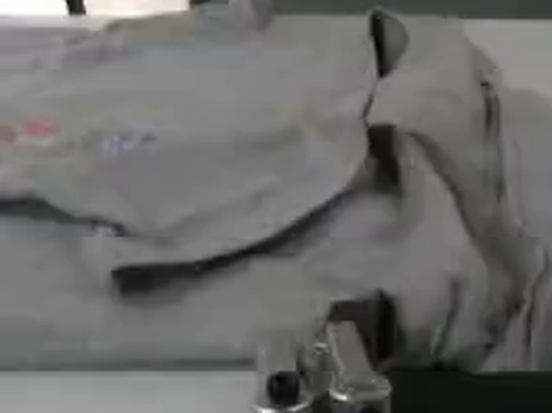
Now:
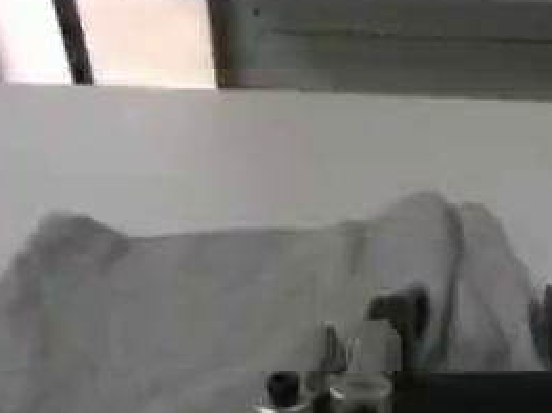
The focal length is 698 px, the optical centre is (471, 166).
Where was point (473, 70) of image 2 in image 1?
hidden
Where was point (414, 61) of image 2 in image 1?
hidden
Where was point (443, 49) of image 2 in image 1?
hidden
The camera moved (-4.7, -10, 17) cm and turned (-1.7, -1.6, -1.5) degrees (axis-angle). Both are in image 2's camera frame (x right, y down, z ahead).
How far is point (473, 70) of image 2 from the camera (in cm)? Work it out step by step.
Same point in image 1: hidden, so can't triangulate
Depth by eye ≈ 128.4 cm
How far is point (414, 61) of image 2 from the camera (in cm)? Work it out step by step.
Same point in image 1: hidden, so can't triangulate
Depth by eye ≈ 128.2 cm
